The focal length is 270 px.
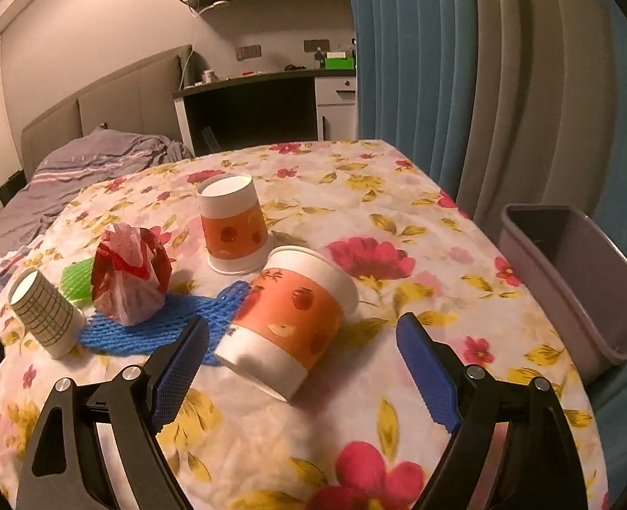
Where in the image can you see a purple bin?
(578, 278)

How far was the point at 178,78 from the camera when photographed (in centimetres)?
119.2

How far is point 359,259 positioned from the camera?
0.259m

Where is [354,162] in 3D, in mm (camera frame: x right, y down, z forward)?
(74, -165, 454)

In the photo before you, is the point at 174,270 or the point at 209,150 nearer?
the point at 174,270

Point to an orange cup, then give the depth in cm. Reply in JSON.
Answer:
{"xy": [290, 321], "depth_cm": 14.1}

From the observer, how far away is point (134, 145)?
1172mm

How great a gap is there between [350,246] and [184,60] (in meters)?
1.719

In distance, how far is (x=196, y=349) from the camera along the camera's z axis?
0.316 feet

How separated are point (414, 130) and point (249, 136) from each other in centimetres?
107.1

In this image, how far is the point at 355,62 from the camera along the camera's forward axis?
126.4 centimetres

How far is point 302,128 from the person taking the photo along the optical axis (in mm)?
1325

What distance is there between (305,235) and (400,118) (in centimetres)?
71.8

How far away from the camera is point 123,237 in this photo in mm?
169

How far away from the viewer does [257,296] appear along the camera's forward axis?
0.152 m

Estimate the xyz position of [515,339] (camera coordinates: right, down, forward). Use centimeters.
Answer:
(17.6, 7.4, 17.2)

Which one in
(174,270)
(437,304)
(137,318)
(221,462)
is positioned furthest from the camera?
(174,270)

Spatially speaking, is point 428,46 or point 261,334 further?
point 428,46

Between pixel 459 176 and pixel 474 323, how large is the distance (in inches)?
17.34

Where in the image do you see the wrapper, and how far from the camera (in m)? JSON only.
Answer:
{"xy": [132, 270], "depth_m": 0.171}
